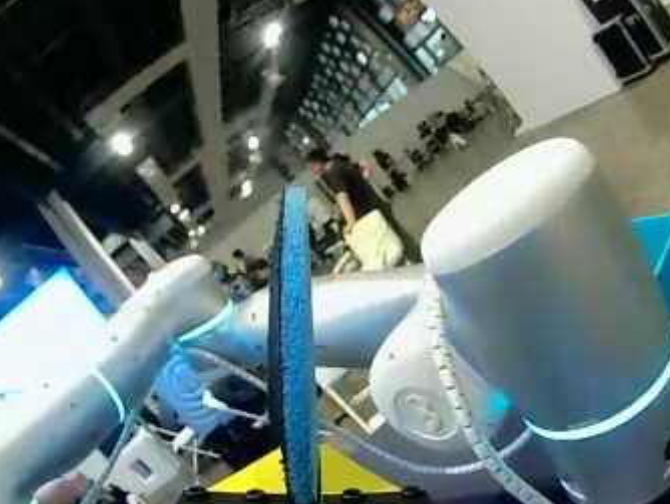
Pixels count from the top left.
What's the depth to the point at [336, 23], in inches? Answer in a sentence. From the lens, the point at [336, 23] is about 286.8 in away.
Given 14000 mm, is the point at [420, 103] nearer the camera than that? Yep
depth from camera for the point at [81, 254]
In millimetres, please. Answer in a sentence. Along the camera's viewing axis, the point at [81, 254] is 5870 mm out.
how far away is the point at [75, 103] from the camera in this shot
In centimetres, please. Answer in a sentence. From where the picture was taken, the point at [75, 103] is about 515.0 cm away.
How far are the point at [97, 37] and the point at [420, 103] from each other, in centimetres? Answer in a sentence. The 3D distance between the point at [97, 37] and the point at [420, 103] comes to 545.0 cm.
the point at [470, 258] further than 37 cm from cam Nope
